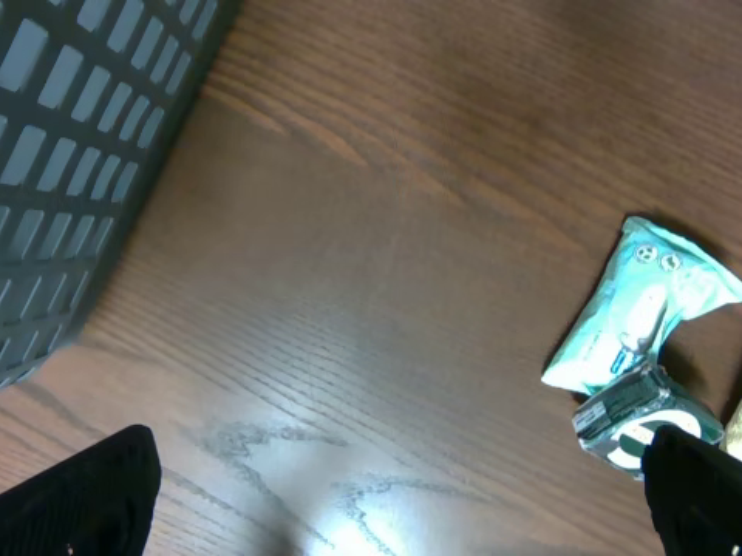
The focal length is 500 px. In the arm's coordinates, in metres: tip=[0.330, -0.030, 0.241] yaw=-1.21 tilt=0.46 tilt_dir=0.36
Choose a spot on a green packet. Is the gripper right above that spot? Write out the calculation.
Green packet: pixel (645, 402)
Going straight down, the gripper lands at: (394, 329)
Error right in the image ≈ 0.147 m
Error up in the image ≈ -0.035 m
Image right, in the arm's axes = (cos(yaw), sin(yaw)) = (cos(-1.21), sin(-1.21)) = (0.353, -0.936)
Image up, in the arm's axes = (-sin(yaw), cos(yaw)) = (0.936, 0.353)
Move = error right × image right + error up × image up = 0.147 × (0.353, -0.936) + (-0.035) × (0.936, 0.353) = (0.019, -0.150) m
New position = tip + move = (0.330, -0.030) + (0.019, -0.150) = (0.349, -0.180) m
Distance to move = √(0.019² + (-0.150)²) = 0.151 m
Lined up (within 0.02 m)? 0.151 ≥ 0.02, so no
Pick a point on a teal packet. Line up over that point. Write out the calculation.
Teal packet: pixel (665, 284)
Going straight down, the gripper lands at: (394, 329)
Error right in the image ≈ 0.168 m
Error up in the image ≈ 0.033 m
Image right, in the arm's axes = (cos(yaw), sin(yaw)) = (cos(-1.21), sin(-1.21)) = (0.353, -0.936)
Image up, in the arm's axes = (-sin(yaw), cos(yaw)) = (0.936, 0.353)
Move = error right × image right + error up × image up = 0.168 × (0.353, -0.936) + 0.033 × (0.936, 0.353) = (0.090, -0.146) m
New position = tip + move = (0.330, -0.030) + (0.090, -0.146) = (0.420, -0.176) m
Distance to move = √(0.090² + (-0.146)²) = 0.172 m
Already lined up (within 0.02 m)? 0.172 ≥ 0.02, so no
